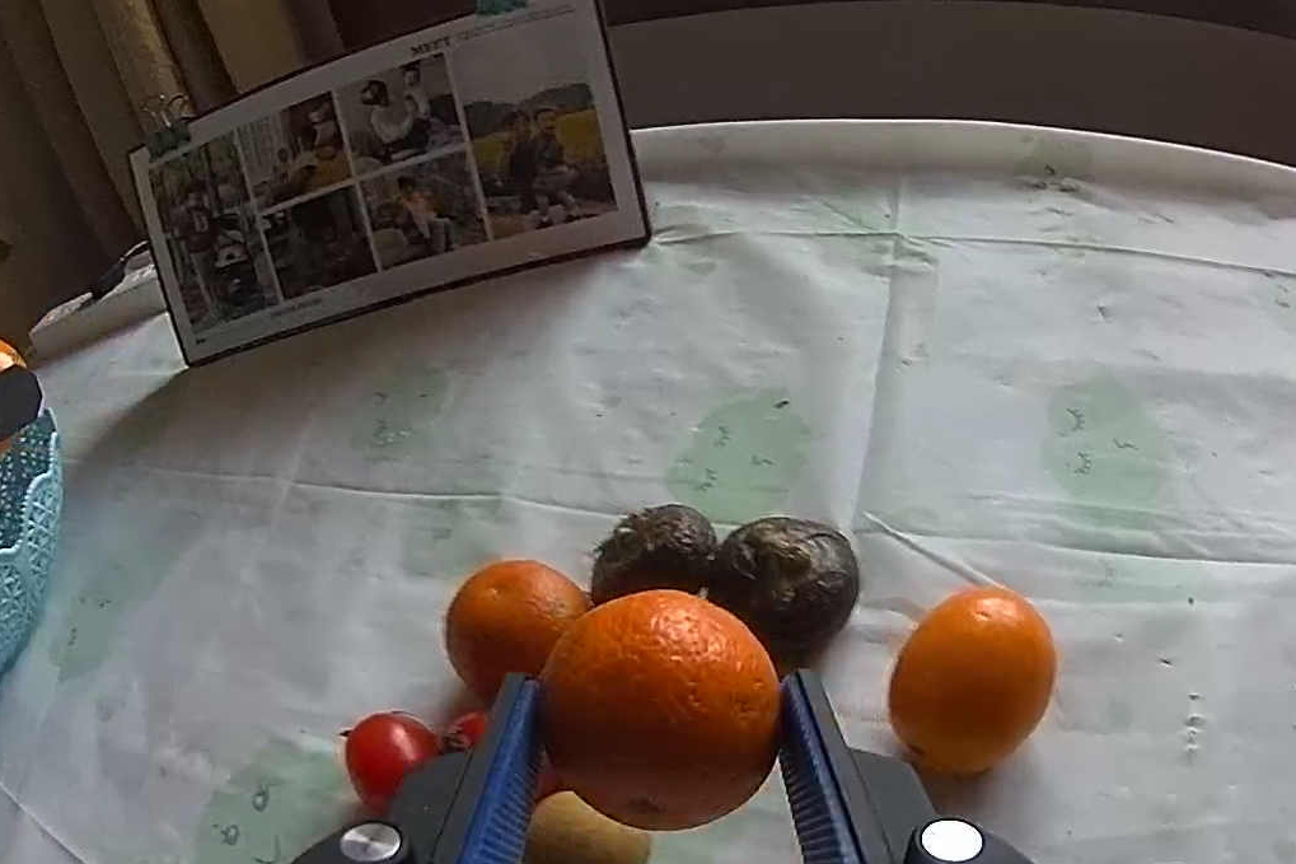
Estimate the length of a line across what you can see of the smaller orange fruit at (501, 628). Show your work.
Actual size ~ 3.7 cm
Opposite edges: (462, 681), (548, 566)
Size in pixels = sqrt((548 - 462)**2 + (681 - 566)**2) = 144 px
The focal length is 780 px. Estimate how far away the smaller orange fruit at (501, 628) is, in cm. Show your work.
Distance = focal length * actual size / size in pixels = 780 * 3.7 / 144 = 20.0 cm
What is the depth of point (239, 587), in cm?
25.8
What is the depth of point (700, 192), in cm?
41.8
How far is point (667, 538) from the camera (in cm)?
19.6
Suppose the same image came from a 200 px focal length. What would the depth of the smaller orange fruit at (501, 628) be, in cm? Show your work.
Distance = focal length * actual size / size in pixels = 200 * 3.7 / 144 = 5.1 cm
